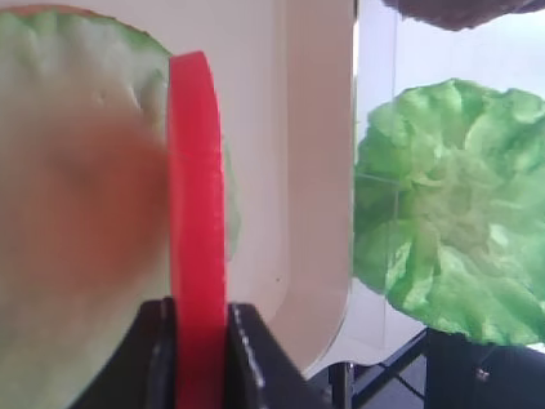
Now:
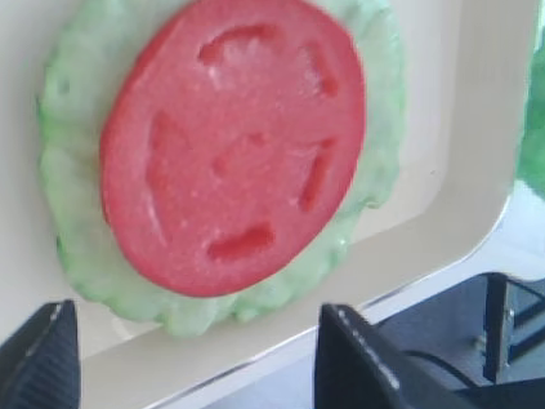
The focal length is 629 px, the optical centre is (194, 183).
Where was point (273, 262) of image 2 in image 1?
hidden
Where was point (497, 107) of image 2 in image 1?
[328, 218]
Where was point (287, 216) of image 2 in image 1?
hidden
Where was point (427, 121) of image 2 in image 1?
[268, 234]
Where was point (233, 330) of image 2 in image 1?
out of view
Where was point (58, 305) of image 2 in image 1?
on the gripper
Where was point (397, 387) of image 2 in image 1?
on the gripper
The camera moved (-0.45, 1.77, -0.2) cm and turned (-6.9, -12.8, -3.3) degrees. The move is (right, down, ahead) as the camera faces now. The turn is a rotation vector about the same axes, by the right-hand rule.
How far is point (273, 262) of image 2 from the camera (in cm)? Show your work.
Match in image 1: hidden, so can't triangulate
Depth by eye: about 18.8 cm
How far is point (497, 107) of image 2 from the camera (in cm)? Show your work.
Match in image 1: (328, 218)
Lens distortion: small
Corrected for the turn = (328, 218) rotated by (6.9, 12.8, 3.3) degrees = (485, 154)
Parallax in y = 154 - 107 = 47 px
Pixels from centre = 154 - 183 = -29 px
Depth = (focal length * move down - pixels from centre * move ahead) / parallax = (629 * 1.77 - (-29) * (-0.2)) / 47 = (1113.33 - 5.8) / 47 = 1107.53 / 47 = 23.6 cm
